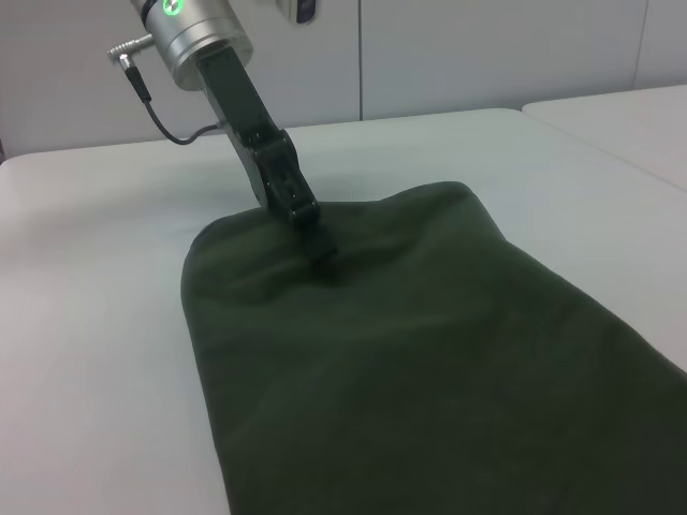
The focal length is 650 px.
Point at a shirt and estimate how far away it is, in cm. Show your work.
Position in the image: (430, 366)
Endpoints: (193, 348), (653, 348)
Size in the image = 653 - 193 = 460 px
Actual size ~ 25.8 cm
Distance from the camera = focal length * actual size / size in the image = 650 * 25.8 / 460 = 36.5 cm
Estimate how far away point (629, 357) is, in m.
0.357
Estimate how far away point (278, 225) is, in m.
0.509
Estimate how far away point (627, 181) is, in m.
0.601
